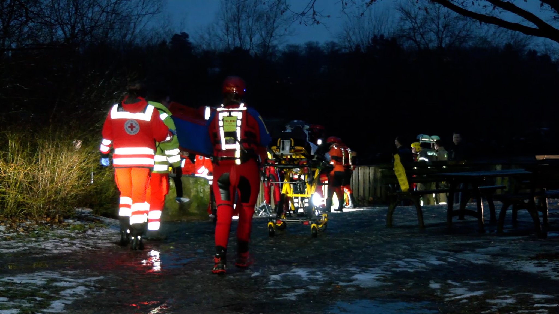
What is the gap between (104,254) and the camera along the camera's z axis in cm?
884

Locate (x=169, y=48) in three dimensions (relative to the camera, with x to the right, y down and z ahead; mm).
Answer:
(-7872, -7813, 57812)

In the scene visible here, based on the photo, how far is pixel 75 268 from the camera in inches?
303

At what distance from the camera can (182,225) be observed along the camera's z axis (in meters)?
12.5

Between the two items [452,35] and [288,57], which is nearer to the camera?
[452,35]

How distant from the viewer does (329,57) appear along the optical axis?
61.6 m

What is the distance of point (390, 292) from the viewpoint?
6.58 meters

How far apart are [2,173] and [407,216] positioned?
6995 mm

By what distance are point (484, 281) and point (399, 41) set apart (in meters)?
45.0

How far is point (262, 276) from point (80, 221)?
4.75 meters

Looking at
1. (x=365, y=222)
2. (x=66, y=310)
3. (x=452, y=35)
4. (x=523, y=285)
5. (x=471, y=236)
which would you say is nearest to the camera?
(x=66, y=310)

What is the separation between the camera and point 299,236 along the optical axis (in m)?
11.0

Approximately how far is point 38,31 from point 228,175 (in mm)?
8262

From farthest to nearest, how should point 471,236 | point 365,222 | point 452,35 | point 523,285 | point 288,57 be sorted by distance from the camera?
point 288,57 → point 452,35 → point 365,222 → point 471,236 → point 523,285

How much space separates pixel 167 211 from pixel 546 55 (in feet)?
165

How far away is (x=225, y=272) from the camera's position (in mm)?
7500

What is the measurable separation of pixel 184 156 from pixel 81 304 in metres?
9.86

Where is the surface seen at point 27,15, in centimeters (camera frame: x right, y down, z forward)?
(-414, -232, 1322)

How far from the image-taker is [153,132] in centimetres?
912

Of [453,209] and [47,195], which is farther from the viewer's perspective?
[453,209]

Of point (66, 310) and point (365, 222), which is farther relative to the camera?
point (365, 222)

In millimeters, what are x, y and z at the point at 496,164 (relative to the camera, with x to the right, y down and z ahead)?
(5558, 193, 20656)

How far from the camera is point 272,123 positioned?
42.0m
